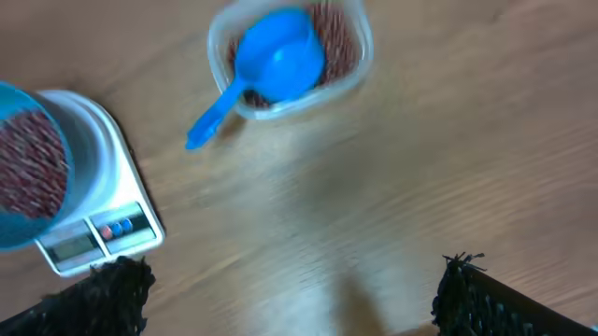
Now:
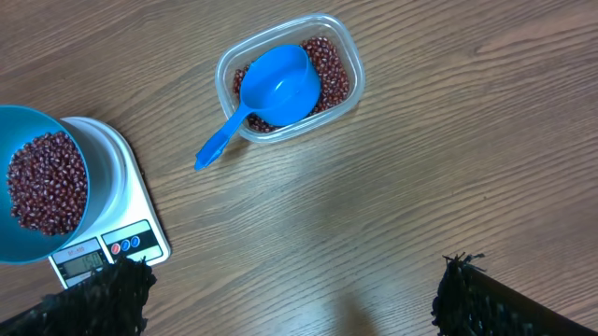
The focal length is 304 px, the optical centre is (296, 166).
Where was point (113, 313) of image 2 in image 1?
on the gripper
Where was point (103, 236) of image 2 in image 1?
[91, 218]
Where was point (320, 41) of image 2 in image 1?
[323, 4]
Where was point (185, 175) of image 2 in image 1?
[177, 154]
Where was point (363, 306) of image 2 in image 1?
[363, 290]
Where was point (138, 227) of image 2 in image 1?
[129, 208]
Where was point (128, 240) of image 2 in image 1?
[119, 223]
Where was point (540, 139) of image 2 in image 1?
[559, 117]
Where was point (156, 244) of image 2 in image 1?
[148, 226]
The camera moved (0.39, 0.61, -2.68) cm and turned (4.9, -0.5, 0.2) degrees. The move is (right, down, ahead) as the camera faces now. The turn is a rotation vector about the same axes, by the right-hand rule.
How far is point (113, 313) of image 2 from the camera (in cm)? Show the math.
In image 1: it moves with the camera, so can't triangulate
Estimated depth ~ 8.0 cm
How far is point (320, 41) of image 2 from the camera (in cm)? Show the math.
In image 1: (323, 4)
Lens distortion: small
With the camera's turn undone = (323, 4) rotated by (-4.9, 0.5, -0.2) degrees = (324, 36)
Disparity in y = 36 - 41 = -5 px, too small to triangulate
Estimated depth ~ 36.3 cm
